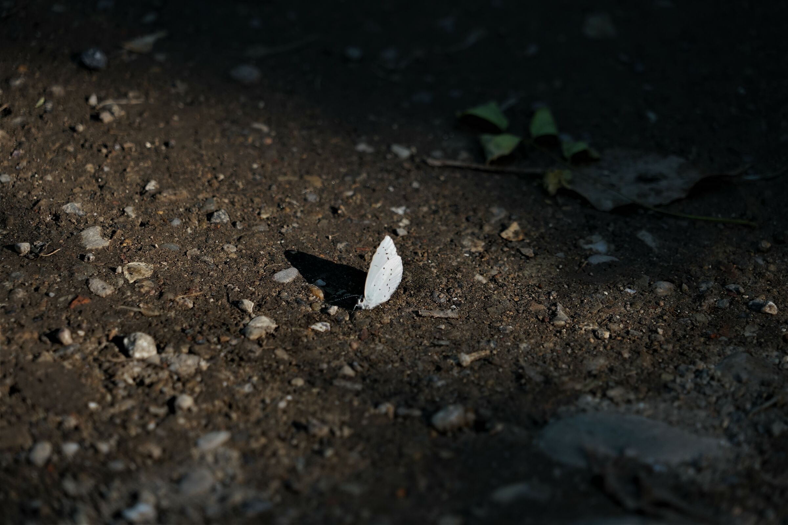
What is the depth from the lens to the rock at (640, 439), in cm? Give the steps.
Opposite edges: (539, 449), (718, 442)
Real span parallel to the image plane: about 3.8 cm
Span in pixels = sqrt((718 - 539)^2 + (449 - 442)^2) = 179 px
Focal length: about 5220 px
Distance from the camera = focal length * real span / span in pixels = 5220 * 3.8 / 179 = 110.8 cm
